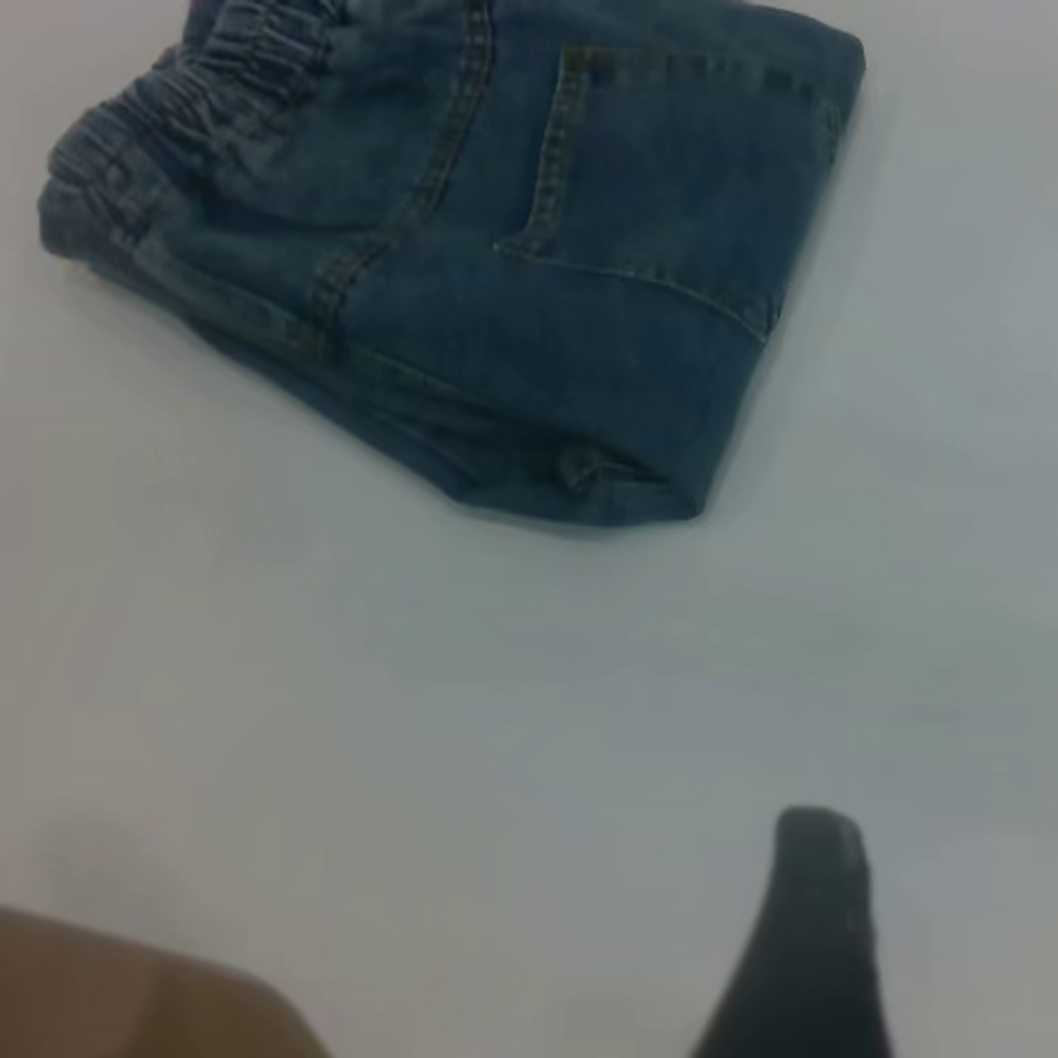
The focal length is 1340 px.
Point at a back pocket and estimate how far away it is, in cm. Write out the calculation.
Location: (684, 164)
Endpoints: (547, 128), (810, 216)
Apparent size = sqrt((810 - 547)^2 + (216 - 128)^2) = 277 px
True size ≈ 10.4 cm
Depth = focal length * true size / apparent size = 1340 * 10.4 / 277 = 50.3 cm
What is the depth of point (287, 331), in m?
0.475
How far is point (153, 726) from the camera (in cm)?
43.1
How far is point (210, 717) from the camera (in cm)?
43.3
